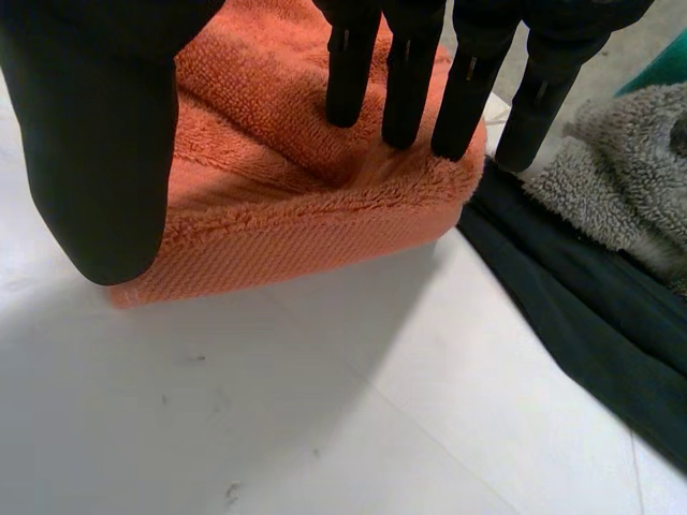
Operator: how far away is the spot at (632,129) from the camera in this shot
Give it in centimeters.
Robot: Maybe 17.3 centimeters.
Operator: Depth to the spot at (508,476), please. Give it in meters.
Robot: That's 0.144 meters.
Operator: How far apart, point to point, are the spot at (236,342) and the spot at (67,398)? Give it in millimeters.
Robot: ~43 millimeters
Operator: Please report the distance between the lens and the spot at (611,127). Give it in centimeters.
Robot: Approximately 18.8 centimeters.
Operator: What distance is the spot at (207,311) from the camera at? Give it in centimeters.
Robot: Roughly 12.4 centimeters from the viewpoint.
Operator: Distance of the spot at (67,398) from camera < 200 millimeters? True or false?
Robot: True.
